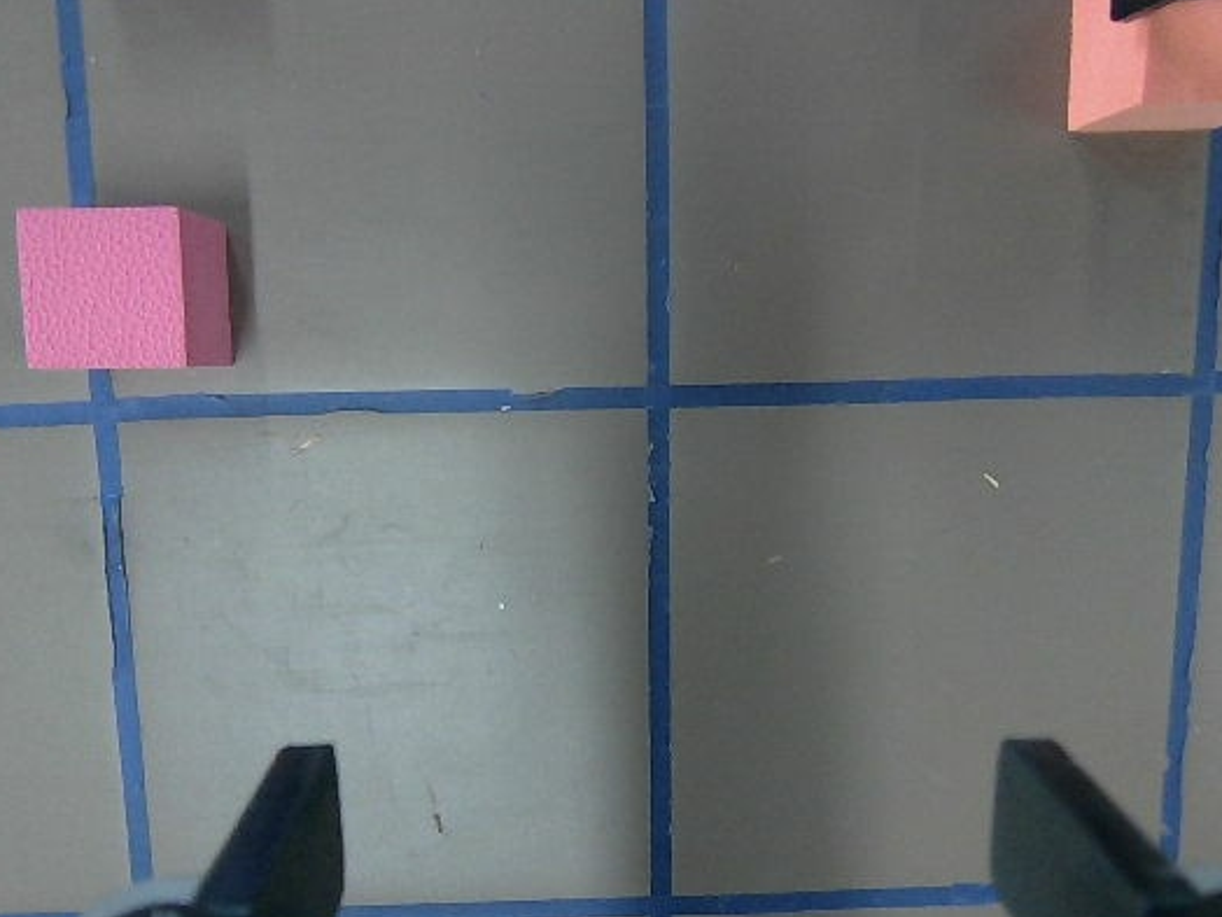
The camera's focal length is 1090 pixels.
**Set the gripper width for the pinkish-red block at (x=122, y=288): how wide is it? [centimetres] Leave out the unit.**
7.8

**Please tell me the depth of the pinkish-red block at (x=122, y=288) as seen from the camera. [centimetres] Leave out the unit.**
40.5

